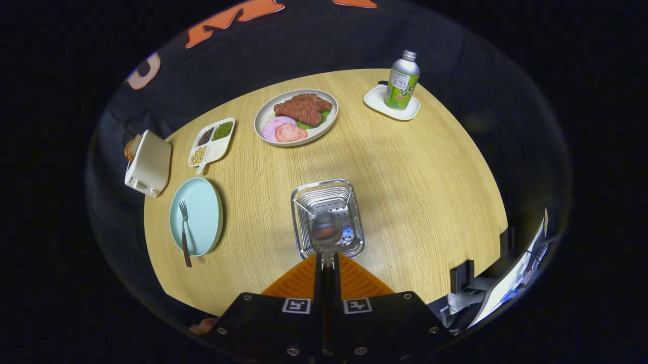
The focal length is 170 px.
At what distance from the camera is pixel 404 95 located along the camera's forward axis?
0.272 meters

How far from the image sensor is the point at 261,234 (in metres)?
0.279

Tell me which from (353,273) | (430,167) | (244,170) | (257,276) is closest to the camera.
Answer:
(353,273)

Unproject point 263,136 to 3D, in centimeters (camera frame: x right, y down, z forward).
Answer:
(-14.3, -13.1, 33.3)

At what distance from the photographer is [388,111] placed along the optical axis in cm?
32.3

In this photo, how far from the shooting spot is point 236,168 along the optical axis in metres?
0.333

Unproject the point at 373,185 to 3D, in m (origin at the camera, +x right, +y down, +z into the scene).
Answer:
(0.082, -0.005, 0.290)

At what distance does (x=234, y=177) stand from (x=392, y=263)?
374 mm

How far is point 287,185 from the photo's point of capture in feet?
1.003

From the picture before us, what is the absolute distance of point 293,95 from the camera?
0.367 metres

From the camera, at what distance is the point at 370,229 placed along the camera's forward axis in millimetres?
267

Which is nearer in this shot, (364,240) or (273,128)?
(364,240)

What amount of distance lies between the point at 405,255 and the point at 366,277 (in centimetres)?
19.4

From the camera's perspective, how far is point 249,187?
0.314m

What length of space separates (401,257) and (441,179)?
19.1 cm

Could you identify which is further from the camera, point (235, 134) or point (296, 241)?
point (235, 134)

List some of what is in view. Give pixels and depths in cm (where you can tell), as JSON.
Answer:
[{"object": "green bottle", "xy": [402, 80], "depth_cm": 23.0}, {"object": "light blue plate", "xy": [202, 215], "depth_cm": 29.8}, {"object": "white coaster", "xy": [377, 101], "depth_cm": 33.7}, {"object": "spoon", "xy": [326, 230]}, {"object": "fork", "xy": [185, 232]}, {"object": "white toaster", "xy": [148, 162]}]

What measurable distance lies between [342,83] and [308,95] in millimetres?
136
